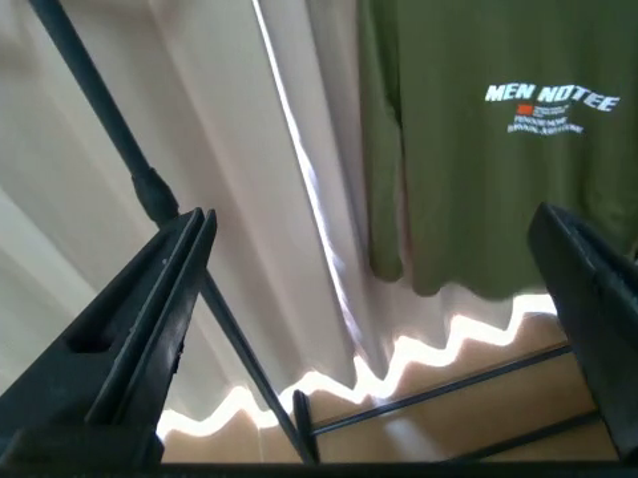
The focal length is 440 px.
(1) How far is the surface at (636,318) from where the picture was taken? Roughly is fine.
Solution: 0.10 m
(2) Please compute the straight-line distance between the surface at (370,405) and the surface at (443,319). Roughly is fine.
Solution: 0.29 m
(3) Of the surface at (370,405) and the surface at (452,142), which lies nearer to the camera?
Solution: the surface at (452,142)
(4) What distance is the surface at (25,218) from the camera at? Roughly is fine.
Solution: 0.62 m
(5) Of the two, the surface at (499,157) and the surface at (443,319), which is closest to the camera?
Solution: the surface at (499,157)
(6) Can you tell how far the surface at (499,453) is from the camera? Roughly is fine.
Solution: 0.94 m
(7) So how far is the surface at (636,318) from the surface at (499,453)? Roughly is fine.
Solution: 1.00 m
